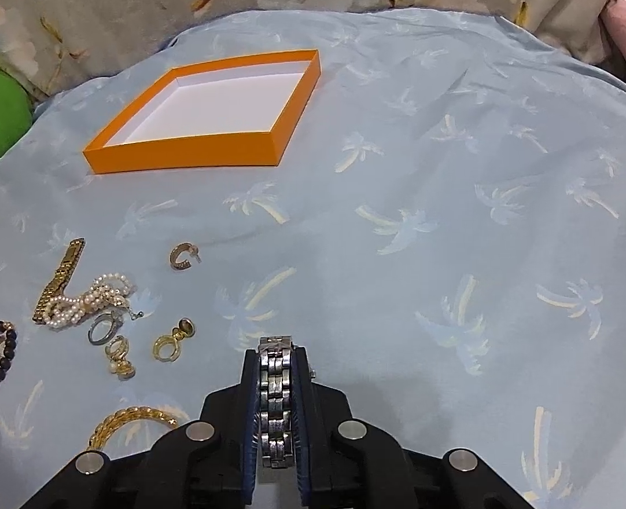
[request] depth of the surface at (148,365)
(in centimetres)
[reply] Roughly 16.4 centimetres.
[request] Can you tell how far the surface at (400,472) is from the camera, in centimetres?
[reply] I'd say 5.9 centimetres.
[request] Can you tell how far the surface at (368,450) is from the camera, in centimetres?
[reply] I'd say 6.5 centimetres.
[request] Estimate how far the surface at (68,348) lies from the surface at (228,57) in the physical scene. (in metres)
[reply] About 0.429 metres apart.
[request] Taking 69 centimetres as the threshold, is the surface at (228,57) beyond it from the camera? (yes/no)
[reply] no
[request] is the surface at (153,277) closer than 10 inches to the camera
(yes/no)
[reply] yes
